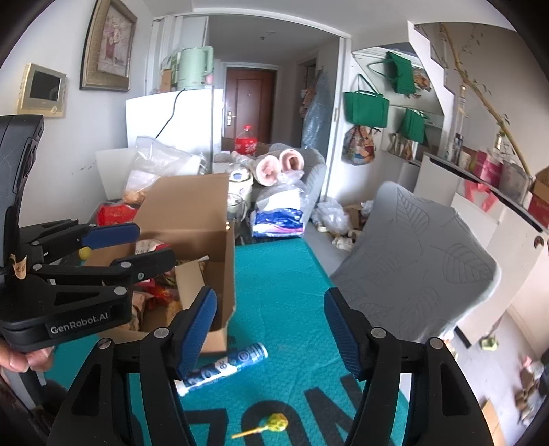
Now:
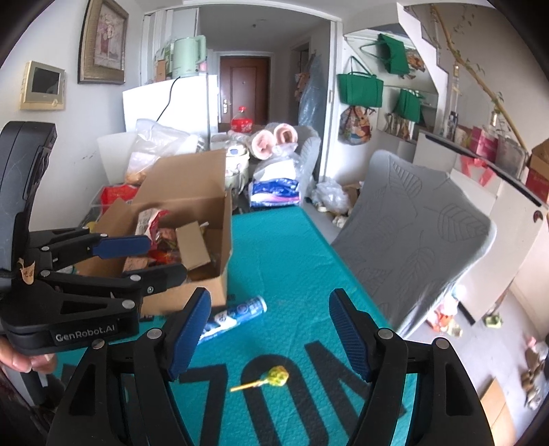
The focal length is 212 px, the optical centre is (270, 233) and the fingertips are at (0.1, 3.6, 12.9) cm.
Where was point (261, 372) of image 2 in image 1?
[261, 417]
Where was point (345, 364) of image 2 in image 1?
[342, 409]
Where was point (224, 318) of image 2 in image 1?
[224, 365]
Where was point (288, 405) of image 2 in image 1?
out of view
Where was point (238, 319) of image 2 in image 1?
[239, 366]
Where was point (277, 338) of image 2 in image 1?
[277, 384]
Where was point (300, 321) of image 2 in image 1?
[300, 368]
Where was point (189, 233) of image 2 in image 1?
[188, 270]
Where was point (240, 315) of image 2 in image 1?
[241, 362]
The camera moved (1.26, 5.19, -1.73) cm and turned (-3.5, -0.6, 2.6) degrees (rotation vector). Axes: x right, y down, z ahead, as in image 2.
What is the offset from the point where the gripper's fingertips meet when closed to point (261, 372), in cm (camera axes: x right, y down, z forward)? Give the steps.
Same point in image 1: (261, 417)
Lens distortion: too large to triangulate
Depth ≈ 23.9 cm
Right of the camera ≈ -1.1 cm
Down from the camera ≈ 18.5 cm
Offset = (right, down, depth) - fingertips = (-1.1, 18.5, 23.9) - (0.1, 3.6, 12.9) = (-1.2, 14.9, 11.0) cm
Would closing now pinch that exact spot? no
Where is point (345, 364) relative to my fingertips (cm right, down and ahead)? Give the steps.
Same point in image 1: (342, 409)
Lens distortion: too large to triangulate
Depth ≈ 24.3 cm
Right of the camera ≈ 10.5 cm
Down from the camera ≈ 18.5 cm
Offset = (right, down, depth) - fingertips = (10.5, 18.5, 24.3) - (0.1, 3.6, 12.9) = (10.4, 14.9, 11.4) cm
Would closing now pinch that exact spot? no
